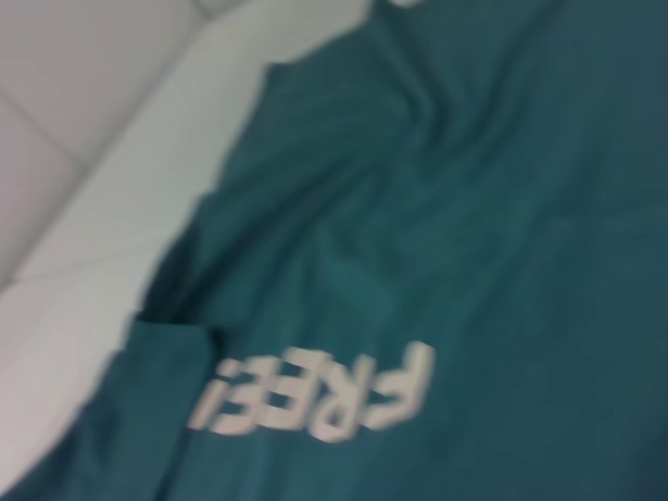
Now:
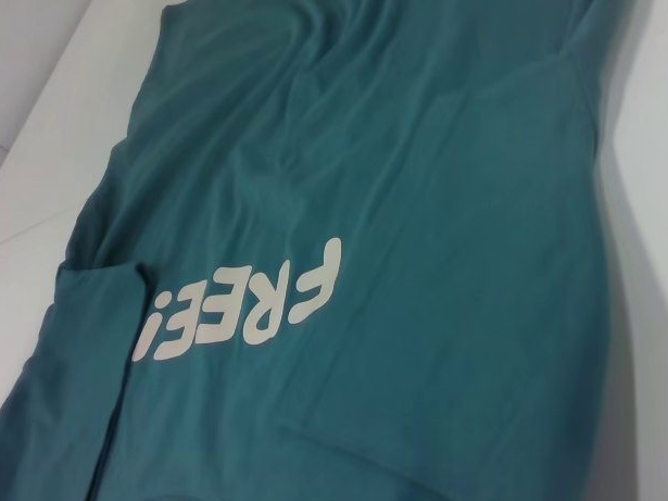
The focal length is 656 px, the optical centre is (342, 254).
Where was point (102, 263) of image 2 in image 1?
[173, 316]
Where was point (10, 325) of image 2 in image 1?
[68, 359]
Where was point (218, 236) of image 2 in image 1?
[296, 312]
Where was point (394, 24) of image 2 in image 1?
[507, 127]
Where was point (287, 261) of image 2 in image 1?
[367, 356]
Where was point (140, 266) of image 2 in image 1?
[213, 329]
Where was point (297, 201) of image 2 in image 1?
[384, 293]
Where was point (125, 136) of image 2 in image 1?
[209, 188]
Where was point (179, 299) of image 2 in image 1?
[246, 371]
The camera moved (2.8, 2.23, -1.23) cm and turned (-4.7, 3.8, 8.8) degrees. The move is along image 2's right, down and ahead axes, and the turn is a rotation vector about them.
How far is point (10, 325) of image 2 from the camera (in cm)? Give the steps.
Match in image 1: (68, 359)
Lens distortion: small
Without the rotation = (68, 359) rotated by (4.7, -3.8, -8.8) degrees = (35, 351)
Disparity in y = 351 - 325 = 26 px
Pixels from centre = 351 - 254 = 97 px
Depth = (focal length × move down - pixels from centre × move ahead) / disparity = (656 × 2.23 - 97 × (-1.23)) / 26 = (1462.88 - (-119.31)) / 26 = 1582.19 / 26 = 60.9 cm
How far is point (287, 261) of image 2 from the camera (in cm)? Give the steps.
Match in image 1: (367, 356)
Lens distortion: small
Without the rotation = (367, 356) rotated by (4.7, -3.8, -8.8) degrees = (335, 300)
Disparity in x = 335 - 287 = 48 px
Pixels from centre = 335 - 342 = -7 px
Depth = (focal length × move right - pixels from centre × move ahead) / disparity = (656 × 2.8 - (-7) × (-1.23)) / 48 = (1836.8 - 8.61) / 48 = 1828.19 / 48 = 38.1 cm
